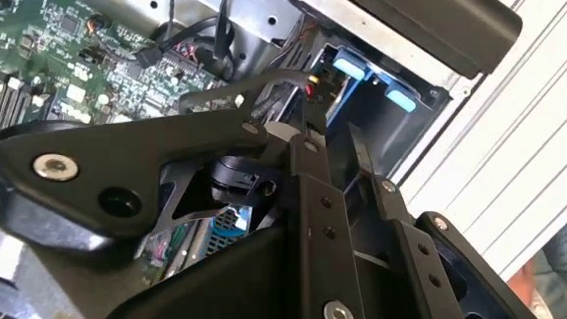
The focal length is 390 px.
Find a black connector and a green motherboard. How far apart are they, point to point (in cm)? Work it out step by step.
Black connector: at (147, 56), depth: about 29.9 cm
Green motherboard: at (57, 74), depth: about 32.4 cm
Offset in the image plane: about 8.8 cm
Depth offset = 32.4 - 29.9 = 2.5 cm
Distance = sqrt(offset in the image plane^2 + depth offset^2) = sqrt(8.8^2 + 2.5^2) = 9.1 cm
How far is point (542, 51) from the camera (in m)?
0.355
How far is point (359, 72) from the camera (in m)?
0.193
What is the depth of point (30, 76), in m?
0.322
